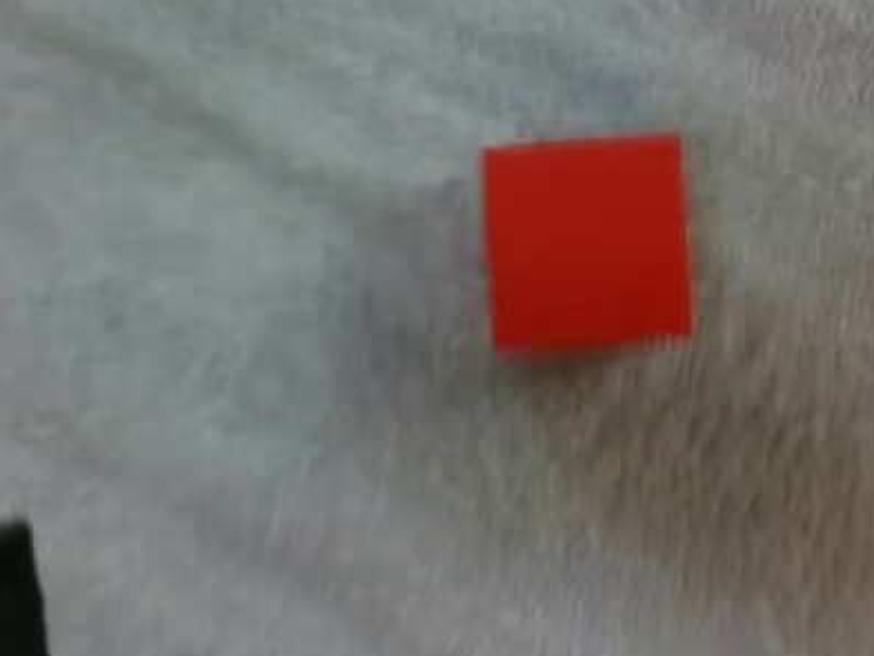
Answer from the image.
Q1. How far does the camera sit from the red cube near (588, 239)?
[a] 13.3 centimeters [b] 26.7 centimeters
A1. b

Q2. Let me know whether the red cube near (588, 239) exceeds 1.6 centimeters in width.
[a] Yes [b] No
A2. a

